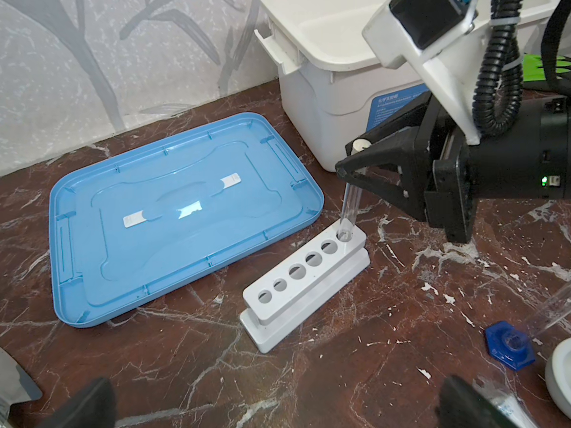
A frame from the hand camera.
Aiming the tool tip at the white plastic tub near (321, 85) without moving forward requires 5.6 cm right and 3.7 cm up.
For the fingers to line up with the white six-hole plastic rack near (299, 289), the hand should shift 2.5 cm right.
The white six-hole plastic rack near (299, 289) lies ahead of the gripper tips, along the gripper axis, by 18.7 cm.
